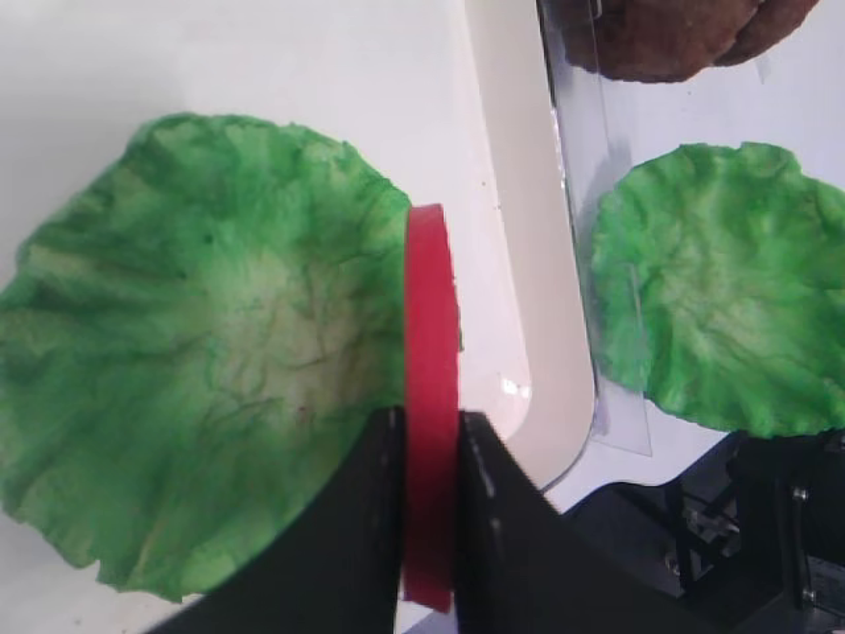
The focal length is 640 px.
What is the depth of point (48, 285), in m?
0.128
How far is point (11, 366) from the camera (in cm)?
12.8
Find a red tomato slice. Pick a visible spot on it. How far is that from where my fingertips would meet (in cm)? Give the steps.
Where the fingertips would meet: pixel (429, 437), depth ≈ 12.1 cm
Red tomato slice: pixel (429, 304), depth ≈ 10.6 cm
Forward = object depth − fingertip depth = 10.6 − 12.1 = -1.5 cm
Right of the fingertips ≈ 0.0 cm
Down from the fingertips ≈ -2.5 cm
Straight-line distance = √(forward² + right² + down²) = √((-1.5)² + 0.0² + (-2.5)²) = 2.9 cm
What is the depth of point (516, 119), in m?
0.223
